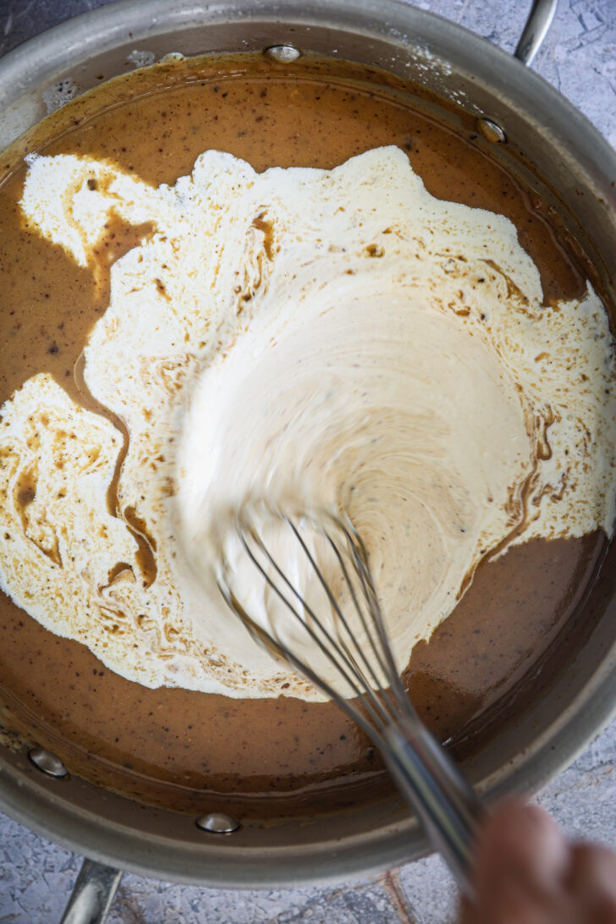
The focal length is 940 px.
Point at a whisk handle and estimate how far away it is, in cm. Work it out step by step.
Pixel: (435, 795)
Opposite edges: (400, 720), (470, 895)
Size in the image = sqrt((470 - 400)^2 + (895 - 720)^2) = 188 px
Actual size: about 7.5 cm
Distance = focal length * actual size / size in the image = 940 * 7.5 / 188 = 37.5 cm
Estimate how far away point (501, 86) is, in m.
0.52
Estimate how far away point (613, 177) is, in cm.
52.2
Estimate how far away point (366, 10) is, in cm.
51.3
